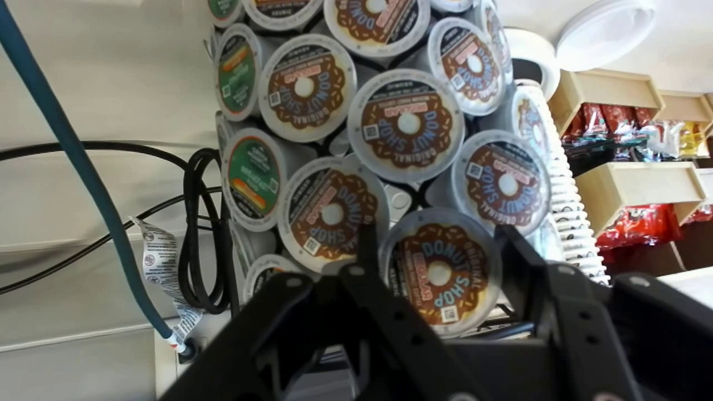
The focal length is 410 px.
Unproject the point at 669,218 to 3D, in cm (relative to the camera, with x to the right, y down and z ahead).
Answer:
(38.3, 2.1, 50.6)

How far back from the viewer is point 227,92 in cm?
19.6

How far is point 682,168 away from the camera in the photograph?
506mm

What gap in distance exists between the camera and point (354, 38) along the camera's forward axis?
175mm

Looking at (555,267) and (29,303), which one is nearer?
(555,267)

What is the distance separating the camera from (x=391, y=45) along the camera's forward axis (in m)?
0.173

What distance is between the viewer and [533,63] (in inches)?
16.26

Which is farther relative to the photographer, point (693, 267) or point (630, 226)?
point (693, 267)

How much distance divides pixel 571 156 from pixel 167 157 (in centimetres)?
48.5

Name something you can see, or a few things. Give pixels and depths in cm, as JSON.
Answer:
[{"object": "Donut Shop coffee pod", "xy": [440, 275], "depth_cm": 15.4}]

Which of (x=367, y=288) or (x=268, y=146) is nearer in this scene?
(x=367, y=288)

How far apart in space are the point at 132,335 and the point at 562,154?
1.647ft

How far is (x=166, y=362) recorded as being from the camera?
17.32 inches

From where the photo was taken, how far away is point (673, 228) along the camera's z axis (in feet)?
1.670

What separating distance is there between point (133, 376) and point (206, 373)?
43.3 centimetres

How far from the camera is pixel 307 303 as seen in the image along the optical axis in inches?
4.43

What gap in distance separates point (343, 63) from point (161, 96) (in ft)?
0.971

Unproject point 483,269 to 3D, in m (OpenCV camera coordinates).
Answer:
(0.047, 0.026, 0.154)
